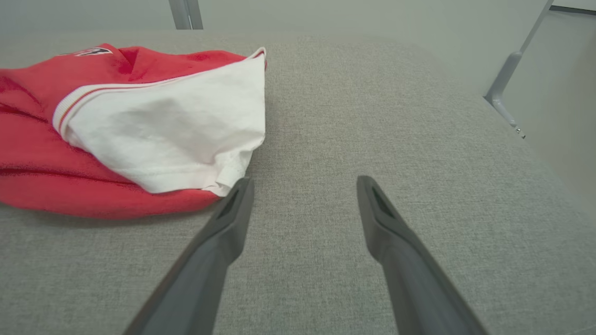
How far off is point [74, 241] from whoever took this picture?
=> 6.2 in
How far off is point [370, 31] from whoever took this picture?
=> 29.1 in
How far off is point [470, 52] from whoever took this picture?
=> 31.3 in
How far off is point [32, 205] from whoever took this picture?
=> 5.6 in
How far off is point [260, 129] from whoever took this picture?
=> 6.8 in
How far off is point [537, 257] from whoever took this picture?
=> 6.8 in
